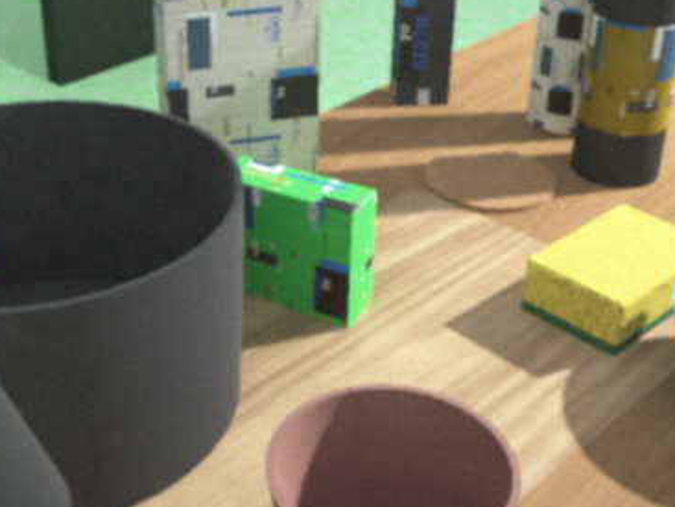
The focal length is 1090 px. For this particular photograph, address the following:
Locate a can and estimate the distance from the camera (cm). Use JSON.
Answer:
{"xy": [563, 35], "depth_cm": 77.4}

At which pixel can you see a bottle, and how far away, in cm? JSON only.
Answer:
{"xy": [639, 24], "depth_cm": 68.9}

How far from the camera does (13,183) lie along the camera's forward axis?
58.7 centimetres

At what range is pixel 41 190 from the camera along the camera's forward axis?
594 millimetres

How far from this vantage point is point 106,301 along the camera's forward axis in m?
0.418

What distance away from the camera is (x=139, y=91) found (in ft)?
9.255

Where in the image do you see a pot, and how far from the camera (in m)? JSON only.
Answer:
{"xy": [43, 238], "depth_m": 0.609}

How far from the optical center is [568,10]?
763mm

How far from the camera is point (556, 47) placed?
30.75 inches

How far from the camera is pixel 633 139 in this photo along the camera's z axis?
0.730m
